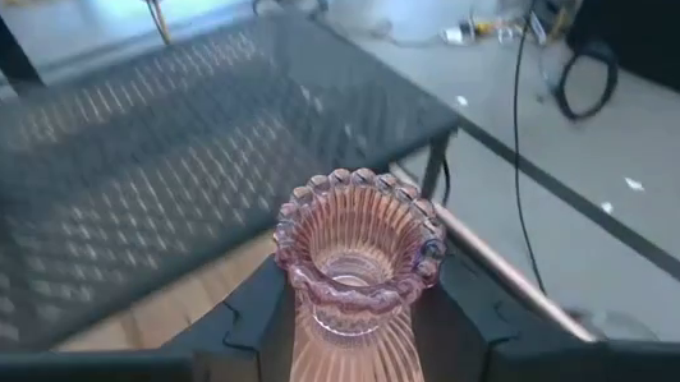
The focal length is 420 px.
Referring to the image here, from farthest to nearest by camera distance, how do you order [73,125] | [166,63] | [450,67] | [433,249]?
[450,67]
[166,63]
[73,125]
[433,249]

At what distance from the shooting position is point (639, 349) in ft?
0.131

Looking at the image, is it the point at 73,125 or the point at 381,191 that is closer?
the point at 381,191

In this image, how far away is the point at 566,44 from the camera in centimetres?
215.3

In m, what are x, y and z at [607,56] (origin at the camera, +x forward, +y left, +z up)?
(1.664, -1.027, 0.516)

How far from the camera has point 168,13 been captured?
2.418 m

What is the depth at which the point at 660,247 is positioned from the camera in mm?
1389

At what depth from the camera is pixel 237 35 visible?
1.125 feet

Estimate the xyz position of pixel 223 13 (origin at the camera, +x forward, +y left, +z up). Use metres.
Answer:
(2.402, 0.692, 1.048)

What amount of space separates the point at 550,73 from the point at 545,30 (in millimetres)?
363

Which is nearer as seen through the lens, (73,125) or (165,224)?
(165,224)

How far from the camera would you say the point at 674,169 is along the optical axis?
1.611 metres

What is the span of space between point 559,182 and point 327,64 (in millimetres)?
1499

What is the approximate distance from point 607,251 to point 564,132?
22.70 inches

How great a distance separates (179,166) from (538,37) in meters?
2.385

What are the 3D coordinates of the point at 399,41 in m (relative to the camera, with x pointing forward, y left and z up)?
(2.255, -0.314, 0.802)

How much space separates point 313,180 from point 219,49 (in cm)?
26.7

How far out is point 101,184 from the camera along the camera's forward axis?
232 millimetres

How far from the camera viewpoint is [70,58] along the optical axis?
2181mm

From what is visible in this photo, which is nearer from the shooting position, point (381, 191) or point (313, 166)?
point (381, 191)

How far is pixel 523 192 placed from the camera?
154.6 centimetres

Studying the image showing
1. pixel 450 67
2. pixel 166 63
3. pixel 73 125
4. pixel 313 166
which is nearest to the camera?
pixel 313 166

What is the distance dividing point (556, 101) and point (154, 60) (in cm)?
192.4
